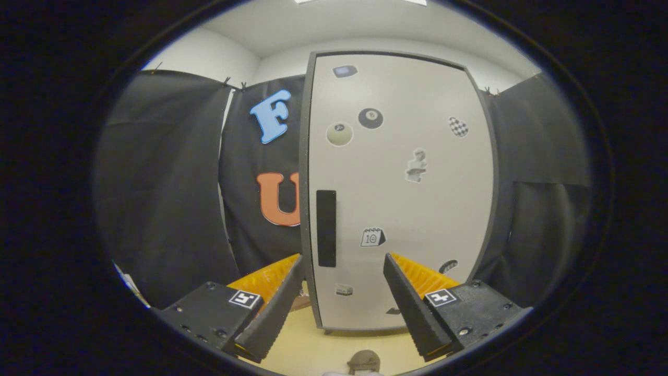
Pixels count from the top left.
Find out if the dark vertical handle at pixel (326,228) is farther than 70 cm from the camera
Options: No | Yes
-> No
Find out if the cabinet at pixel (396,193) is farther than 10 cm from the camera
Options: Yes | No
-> Yes
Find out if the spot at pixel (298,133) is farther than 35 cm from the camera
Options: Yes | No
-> Yes
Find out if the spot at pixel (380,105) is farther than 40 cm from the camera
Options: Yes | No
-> No
